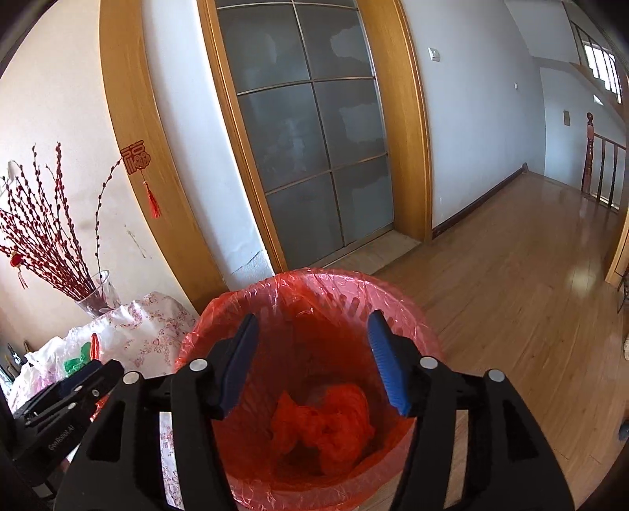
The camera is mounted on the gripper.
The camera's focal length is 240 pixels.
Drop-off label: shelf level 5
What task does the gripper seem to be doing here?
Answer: Putting trash in, or taking it out of, a lined bin
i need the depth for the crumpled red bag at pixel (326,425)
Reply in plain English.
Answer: The camera is 0.303 m from the crumpled red bag at pixel (326,425).
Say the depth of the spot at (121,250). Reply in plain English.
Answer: Depth: 0.645 m.
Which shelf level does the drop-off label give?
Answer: Level 5
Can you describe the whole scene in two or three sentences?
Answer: A gripper with dark arms and blue-tipped fingers is held over a bin lined with a red plastic bag inside a home. To the left, dark red decorative branches stand in a clear vase on a floral cloth, near a wood-framed archway. Behind are a paned glass door, a wooden floor and a staircase railing.
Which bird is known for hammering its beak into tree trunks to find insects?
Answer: The woodpecker
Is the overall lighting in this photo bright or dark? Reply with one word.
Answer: Bright
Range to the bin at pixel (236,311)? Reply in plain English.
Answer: Somewhere near 0.302 m.
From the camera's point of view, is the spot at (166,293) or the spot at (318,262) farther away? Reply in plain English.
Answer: The spot at (318,262) is the farther one.
